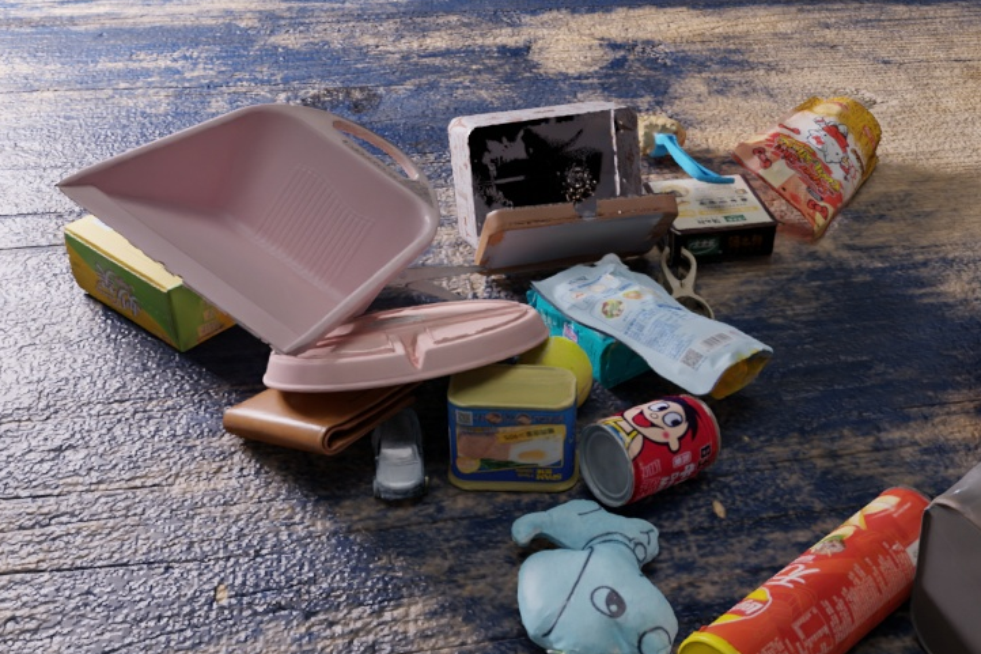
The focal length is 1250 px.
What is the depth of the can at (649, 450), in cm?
95.3
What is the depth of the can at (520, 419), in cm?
95.5
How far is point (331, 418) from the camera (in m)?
0.962
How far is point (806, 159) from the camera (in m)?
1.315
